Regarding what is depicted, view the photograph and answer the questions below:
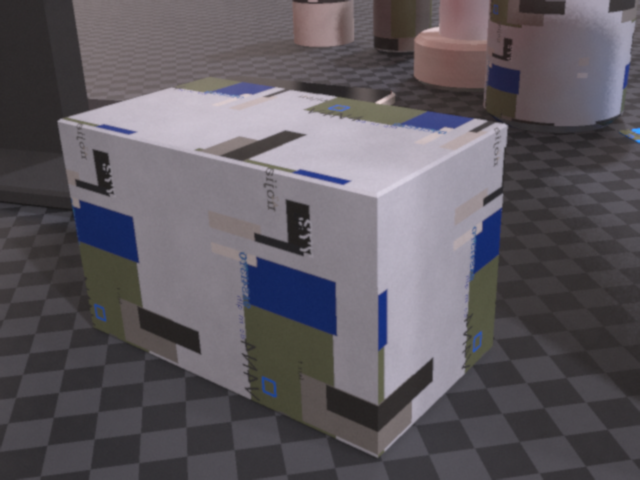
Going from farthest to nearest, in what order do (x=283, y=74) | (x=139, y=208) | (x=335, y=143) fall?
(x=283, y=74)
(x=139, y=208)
(x=335, y=143)

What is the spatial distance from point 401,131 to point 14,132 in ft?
0.99

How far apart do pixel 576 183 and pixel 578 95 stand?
8.9 cm

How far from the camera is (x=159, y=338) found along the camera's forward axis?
26.8 centimetres

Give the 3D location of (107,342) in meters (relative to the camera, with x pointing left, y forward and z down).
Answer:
(0.076, 0.284, 0.037)

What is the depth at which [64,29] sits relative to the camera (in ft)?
1.43

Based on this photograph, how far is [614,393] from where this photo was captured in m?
0.25

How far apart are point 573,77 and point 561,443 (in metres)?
0.30

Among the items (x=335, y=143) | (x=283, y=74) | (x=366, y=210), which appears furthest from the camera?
(x=283, y=74)

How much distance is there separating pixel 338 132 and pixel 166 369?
9.9cm

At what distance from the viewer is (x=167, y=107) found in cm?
26.9

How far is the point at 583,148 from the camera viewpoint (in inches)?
18.26

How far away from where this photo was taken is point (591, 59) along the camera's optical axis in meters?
0.47

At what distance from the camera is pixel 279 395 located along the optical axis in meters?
0.24

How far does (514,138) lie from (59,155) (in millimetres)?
269

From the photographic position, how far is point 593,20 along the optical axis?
0.46 meters

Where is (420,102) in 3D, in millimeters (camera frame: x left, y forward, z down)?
(-72, 569, -98)

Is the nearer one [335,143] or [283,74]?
[335,143]

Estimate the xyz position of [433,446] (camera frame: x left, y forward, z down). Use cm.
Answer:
(-3.2, 22.7, 5.9)

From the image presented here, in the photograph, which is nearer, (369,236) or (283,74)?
(369,236)

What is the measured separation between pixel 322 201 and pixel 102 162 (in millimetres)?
88

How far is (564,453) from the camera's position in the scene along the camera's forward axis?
0.22 m
